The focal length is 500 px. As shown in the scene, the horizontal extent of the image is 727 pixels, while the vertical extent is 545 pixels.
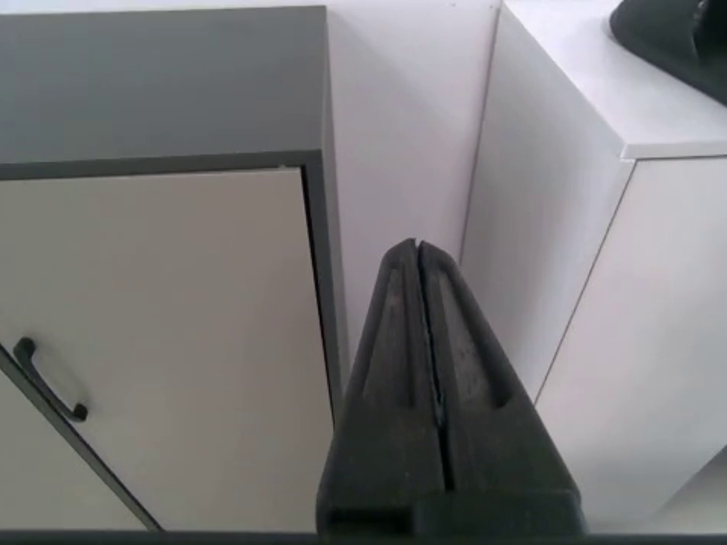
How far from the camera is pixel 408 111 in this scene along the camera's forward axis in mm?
526

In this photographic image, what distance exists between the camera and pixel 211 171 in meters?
0.275

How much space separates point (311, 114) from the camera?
0.300 m

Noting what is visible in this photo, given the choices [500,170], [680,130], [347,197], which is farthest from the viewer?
[347,197]

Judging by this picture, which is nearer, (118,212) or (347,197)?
(118,212)

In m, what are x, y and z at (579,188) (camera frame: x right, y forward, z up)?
(0.142, 0.321, 0.055)

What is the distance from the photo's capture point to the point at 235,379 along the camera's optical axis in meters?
0.400

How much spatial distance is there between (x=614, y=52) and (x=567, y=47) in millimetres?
34

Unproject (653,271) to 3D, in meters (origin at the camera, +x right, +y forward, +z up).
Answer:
(0.200, 0.332, 0.000)

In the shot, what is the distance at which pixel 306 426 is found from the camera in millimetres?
457

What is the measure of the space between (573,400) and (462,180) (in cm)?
27.6

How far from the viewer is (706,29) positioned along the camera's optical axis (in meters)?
0.315

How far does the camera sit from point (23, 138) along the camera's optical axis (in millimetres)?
286

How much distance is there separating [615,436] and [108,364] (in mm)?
473

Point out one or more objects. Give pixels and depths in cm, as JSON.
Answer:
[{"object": "black handle", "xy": [26, 353], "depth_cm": 35.0}, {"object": "dark-topped cabinet", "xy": [123, 303], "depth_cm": 33.4}, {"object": "white cabinet", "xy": [606, 303], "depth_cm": 35.3}]

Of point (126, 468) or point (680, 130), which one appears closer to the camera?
point (680, 130)

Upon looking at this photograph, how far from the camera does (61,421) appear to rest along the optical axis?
1.392 ft

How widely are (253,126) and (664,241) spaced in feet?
0.881
